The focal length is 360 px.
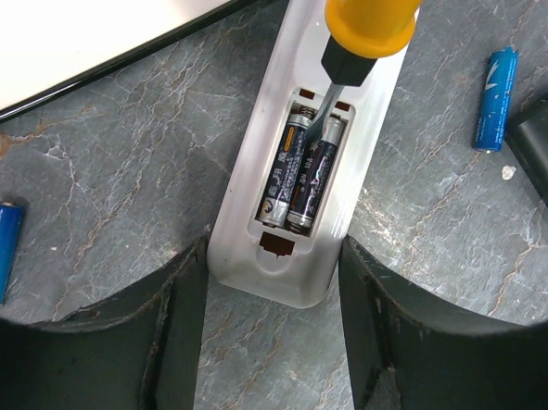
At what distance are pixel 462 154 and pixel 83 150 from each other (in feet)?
0.53

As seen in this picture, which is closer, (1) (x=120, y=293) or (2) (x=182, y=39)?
(1) (x=120, y=293)

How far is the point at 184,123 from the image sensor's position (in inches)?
5.86

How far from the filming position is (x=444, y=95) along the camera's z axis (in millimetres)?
156

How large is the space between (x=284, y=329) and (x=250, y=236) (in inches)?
2.00

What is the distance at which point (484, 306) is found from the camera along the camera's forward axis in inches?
6.48

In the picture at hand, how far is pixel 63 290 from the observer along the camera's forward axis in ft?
0.49

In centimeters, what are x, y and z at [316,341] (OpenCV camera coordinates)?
(1.9, 6.0, 16.0)

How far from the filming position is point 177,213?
5.96 inches

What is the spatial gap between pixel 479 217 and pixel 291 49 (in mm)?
111

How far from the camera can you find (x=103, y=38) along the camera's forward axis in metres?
0.13

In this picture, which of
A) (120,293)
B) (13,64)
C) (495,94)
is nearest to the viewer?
(120,293)

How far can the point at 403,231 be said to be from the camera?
0.16 metres

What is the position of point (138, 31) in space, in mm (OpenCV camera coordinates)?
(-50, -64, 132)

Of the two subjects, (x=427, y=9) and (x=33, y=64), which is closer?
(x=33, y=64)

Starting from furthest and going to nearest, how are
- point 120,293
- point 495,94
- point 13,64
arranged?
point 495,94, point 13,64, point 120,293

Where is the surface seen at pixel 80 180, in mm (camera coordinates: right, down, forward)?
(-79, -10, 148)

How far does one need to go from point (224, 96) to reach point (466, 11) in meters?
0.11

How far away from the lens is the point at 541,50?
0.16m

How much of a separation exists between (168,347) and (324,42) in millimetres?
111

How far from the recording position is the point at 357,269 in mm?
113

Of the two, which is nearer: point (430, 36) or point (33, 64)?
point (33, 64)

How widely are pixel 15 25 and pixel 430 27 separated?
0.16 meters
